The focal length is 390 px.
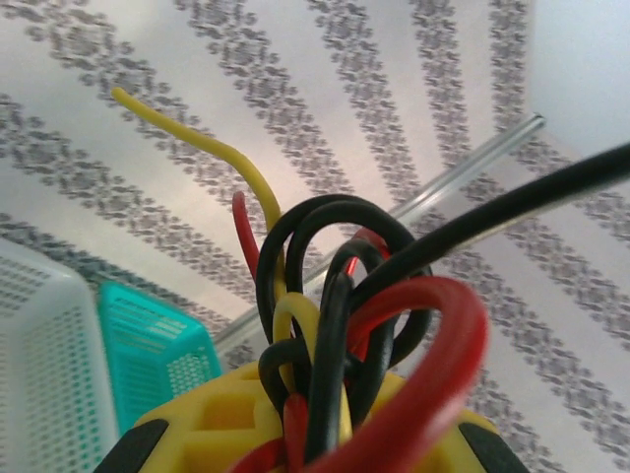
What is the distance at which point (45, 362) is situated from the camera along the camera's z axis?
18.91 inches

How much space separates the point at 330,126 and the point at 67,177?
0.389 meters

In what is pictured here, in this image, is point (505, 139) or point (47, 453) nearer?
point (47, 453)

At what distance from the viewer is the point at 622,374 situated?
62.0 centimetres

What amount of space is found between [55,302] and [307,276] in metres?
0.510

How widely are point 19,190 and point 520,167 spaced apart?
89.8cm

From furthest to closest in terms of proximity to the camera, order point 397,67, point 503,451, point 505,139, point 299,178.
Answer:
point 505,139
point 299,178
point 397,67
point 503,451

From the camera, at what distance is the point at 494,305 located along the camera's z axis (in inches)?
29.14

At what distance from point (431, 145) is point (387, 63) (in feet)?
0.794

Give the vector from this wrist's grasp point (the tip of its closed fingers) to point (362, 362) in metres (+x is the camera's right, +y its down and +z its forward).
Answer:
(0.009, -0.013, -0.026)

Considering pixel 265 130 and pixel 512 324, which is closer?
pixel 265 130

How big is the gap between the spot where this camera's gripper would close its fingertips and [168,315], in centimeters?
66.4

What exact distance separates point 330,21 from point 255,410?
0.544 meters

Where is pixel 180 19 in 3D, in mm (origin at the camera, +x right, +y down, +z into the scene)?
(-143, -246, 429)

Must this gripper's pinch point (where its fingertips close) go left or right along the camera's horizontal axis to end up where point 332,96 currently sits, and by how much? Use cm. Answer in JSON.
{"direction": "right", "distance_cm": 3.6}

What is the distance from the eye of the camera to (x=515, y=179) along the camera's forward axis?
32.45 inches

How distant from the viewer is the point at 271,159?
2.063ft

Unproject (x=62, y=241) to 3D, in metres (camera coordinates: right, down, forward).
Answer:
(-0.358, 0.003, 0.558)

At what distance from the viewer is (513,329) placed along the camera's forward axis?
0.711m

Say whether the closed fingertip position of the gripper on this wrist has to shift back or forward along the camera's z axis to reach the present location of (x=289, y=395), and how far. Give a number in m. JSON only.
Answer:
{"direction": "back", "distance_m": 0.020}

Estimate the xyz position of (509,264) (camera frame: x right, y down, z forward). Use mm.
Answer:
(397, 49, 760)

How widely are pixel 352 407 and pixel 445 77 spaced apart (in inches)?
28.32

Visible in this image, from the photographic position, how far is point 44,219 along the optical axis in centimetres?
52.2

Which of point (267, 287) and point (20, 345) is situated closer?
point (267, 287)

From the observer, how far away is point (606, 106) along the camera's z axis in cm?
68.7

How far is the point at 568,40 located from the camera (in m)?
0.659

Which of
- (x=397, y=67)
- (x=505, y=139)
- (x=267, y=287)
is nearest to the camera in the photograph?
(x=267, y=287)
